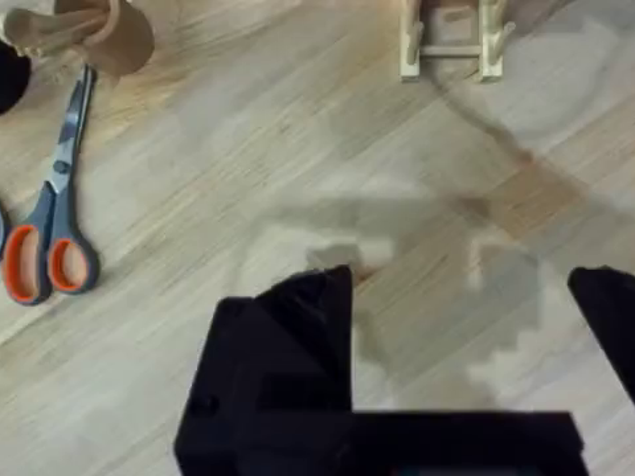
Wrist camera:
Q: How far away does the point at (389, 351) sit from the point where this was shot? I need it in millimeters. No need to be exact. Spell it out.
A: Four hundred millimetres.
Q: From this vantage point, how far off is the point at (128, 262)? I need it in millimeters. No need to be exact. Spell it out.
A: Four hundred twenty-eight millimetres.
Q: Tell me the distance from the viewpoint to the point at (470, 331). I need it in millimeters. No need to be exact. Spell it out.
A: Three hundred ninety-three millimetres.
Q: Checking: how far is the point at (431, 83) from my camera right now? I need it in millimeters. No need to be exact. Spell it out.
A: Four hundred seven millimetres.
Q: The point at (360, 287) and the point at (192, 254): distance? I need it in millimeters. No need to be exact. Spell it out.
A: One hundred forty-seven millimetres.
Q: Tell me the distance from the viewpoint to the point at (192, 254). I need it in millimeters. No need to be exact. Spell it out.
A: Four hundred twenty-two millimetres.
